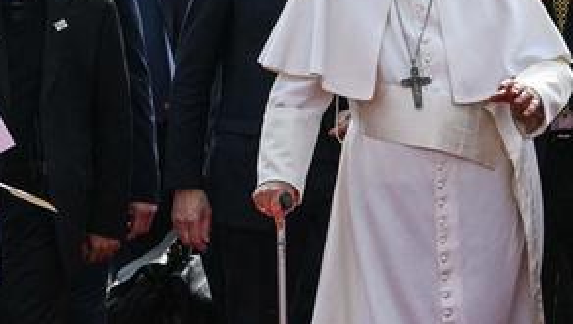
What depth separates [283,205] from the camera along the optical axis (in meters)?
14.6

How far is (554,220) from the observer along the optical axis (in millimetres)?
15846

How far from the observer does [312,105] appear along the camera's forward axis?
14.9 metres

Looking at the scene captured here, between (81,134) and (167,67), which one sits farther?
(167,67)

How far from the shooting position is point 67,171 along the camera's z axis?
1638cm

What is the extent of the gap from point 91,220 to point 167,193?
76 centimetres

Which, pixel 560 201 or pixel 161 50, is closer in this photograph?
pixel 560 201

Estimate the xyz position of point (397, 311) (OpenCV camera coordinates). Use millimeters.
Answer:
(303, 408, 14661)

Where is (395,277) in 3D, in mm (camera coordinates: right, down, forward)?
(299, 318, 14697)

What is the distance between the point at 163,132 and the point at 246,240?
11.5 feet

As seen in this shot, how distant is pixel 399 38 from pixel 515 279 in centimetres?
74

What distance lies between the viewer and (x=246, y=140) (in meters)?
17.0

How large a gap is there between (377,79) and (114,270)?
213 inches

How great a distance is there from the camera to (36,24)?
651 inches

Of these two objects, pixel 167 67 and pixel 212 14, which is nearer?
pixel 212 14

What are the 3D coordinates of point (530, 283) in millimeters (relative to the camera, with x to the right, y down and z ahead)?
(674, 336, 14783)

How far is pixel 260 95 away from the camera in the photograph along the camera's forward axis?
670 inches

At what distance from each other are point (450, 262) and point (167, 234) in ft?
17.4

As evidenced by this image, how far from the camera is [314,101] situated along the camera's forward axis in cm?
1491

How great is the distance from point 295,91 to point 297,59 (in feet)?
0.29

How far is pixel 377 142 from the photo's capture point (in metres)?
14.7
